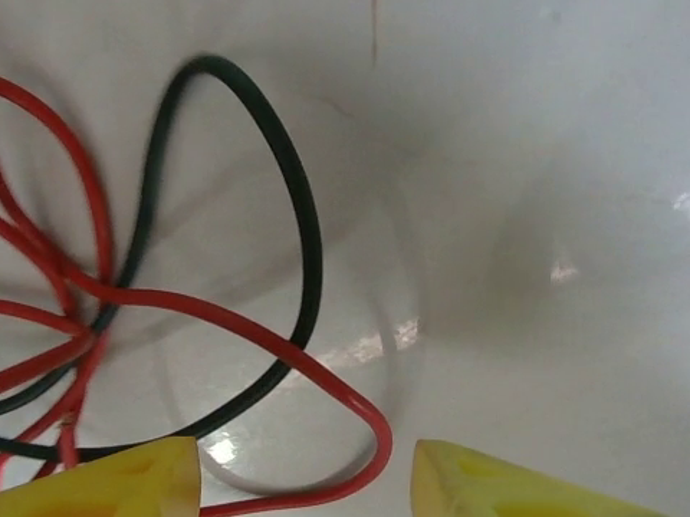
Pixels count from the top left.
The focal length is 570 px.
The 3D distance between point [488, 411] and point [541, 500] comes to 4.5 centimeters.
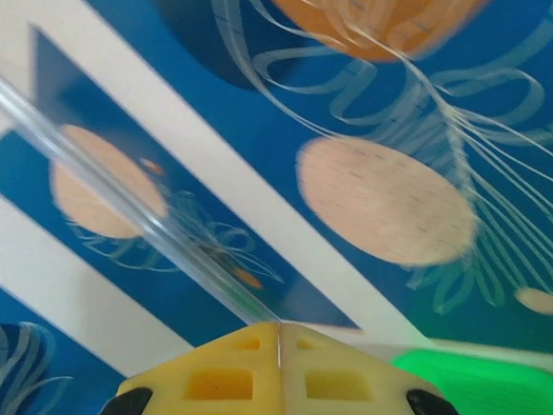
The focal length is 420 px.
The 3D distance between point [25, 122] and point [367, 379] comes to 78.8 centimeters.
